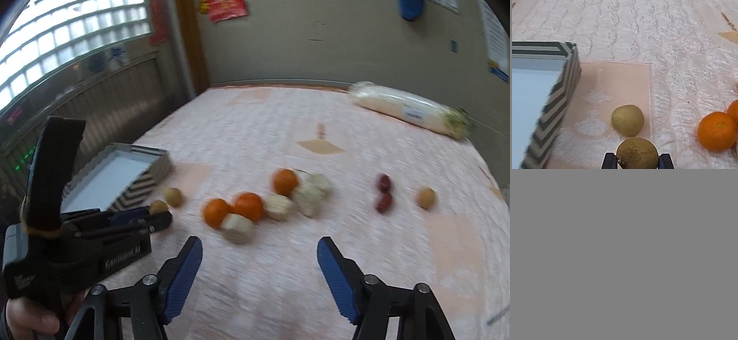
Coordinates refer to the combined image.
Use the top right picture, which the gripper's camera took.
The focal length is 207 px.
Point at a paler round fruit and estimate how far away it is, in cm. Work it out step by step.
Location: (627, 121)
Endpoints: (610, 122), (644, 119)
Size in the image = sqrt((644 - 610)^2 + (122 - 119)^2) = 34 px
Physical size: about 2.6 cm
Distance = focal length * physical size / size in the image = 207 * 2.6 / 34 = 15.8 cm
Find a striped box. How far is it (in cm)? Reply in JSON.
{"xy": [545, 124], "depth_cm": 13.2}
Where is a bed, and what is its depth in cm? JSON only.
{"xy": [672, 34], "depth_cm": 25.5}
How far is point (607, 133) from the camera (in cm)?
16.3
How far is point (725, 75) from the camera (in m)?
0.216
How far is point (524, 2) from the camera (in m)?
0.312
